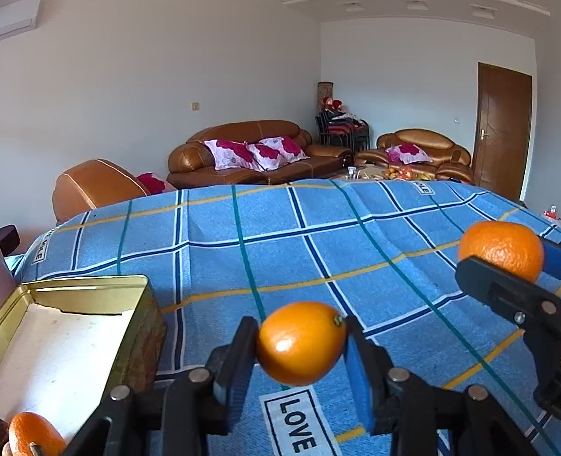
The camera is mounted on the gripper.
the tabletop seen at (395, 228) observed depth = 344 mm
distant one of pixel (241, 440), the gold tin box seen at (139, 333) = the gold tin box seen at (139, 333)
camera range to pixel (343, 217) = 351 mm
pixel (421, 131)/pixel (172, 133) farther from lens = pixel (421, 131)
